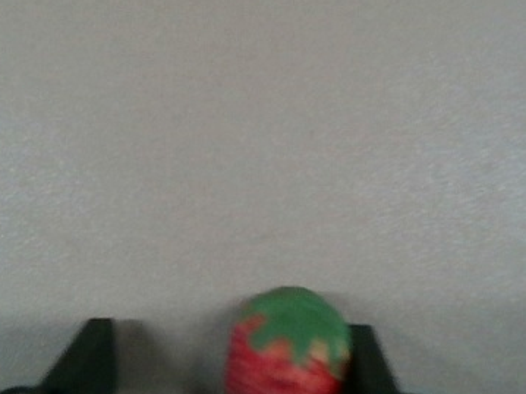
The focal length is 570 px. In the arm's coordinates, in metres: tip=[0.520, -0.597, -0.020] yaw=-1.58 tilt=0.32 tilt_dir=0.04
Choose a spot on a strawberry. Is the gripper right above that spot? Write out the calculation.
Strawberry: pixel (290, 340)
Spot straight below the gripper: (228, 367)
Gap right in the image ≈ 0.018 m
Gap up in the image ≈ 0.010 m
Image right, in the arm's axes = (cos(yaw), sin(yaw)) = (cos(-1.58), sin(-1.58)) = (-0.009, -1.000)
Image up, in the arm's axes = (-sin(yaw), cos(yaw)) = (1.000, -0.009)
Move = gap right × image right + gap up × image up = 0.018 × (-0.009, -1.000) + 0.010 × (1.000, -0.009) = (0.010, -0.018) m
New position = tip + move = (0.520, -0.597) + (0.010, -0.018) = (0.530, -0.615) m
Distance to move = √(0.010² + (-0.018)²) = 0.021 m
Lined up (within 0.02 m)? 0.021 ≥ 0.02, so no
